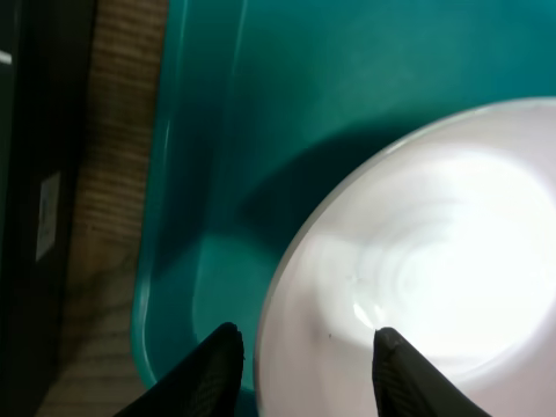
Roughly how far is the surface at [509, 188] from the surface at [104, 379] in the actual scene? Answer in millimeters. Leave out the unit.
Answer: 154
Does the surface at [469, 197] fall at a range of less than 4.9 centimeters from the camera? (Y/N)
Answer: N
